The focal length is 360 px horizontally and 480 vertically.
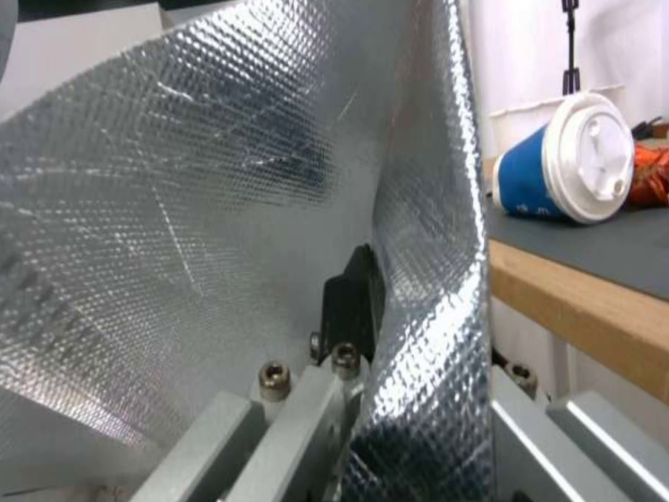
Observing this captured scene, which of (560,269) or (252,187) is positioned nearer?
(252,187)

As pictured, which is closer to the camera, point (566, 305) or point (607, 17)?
point (566, 305)

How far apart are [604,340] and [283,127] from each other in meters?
0.18

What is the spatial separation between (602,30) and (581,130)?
766mm

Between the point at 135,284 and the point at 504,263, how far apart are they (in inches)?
9.98

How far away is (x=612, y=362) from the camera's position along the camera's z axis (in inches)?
7.04

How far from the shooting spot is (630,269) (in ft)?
0.73

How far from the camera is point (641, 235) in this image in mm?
271

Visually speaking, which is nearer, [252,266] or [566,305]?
[252,266]

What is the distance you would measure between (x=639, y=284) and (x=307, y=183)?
0.20 metres

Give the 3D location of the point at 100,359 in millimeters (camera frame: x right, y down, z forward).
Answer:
(-94, 33, 146)

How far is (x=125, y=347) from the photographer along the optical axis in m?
0.15

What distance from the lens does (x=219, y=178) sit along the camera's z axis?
139 millimetres

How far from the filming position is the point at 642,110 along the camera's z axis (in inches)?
30.77

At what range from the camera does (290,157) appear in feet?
0.46

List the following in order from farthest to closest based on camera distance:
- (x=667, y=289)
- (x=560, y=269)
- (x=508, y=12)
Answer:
(x=508, y=12)
(x=560, y=269)
(x=667, y=289)

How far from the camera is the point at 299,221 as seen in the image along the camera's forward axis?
5.88 inches

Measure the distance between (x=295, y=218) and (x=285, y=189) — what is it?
1.0cm

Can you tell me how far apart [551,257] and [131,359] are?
0.28 m

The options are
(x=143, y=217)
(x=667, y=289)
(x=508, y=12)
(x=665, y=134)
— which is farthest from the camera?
(x=508, y=12)

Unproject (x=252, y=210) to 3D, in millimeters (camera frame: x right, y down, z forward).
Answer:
(-33, -12, 146)

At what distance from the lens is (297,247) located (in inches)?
5.97

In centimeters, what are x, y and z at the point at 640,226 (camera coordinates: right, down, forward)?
(25.1, -1.5, 28.8)
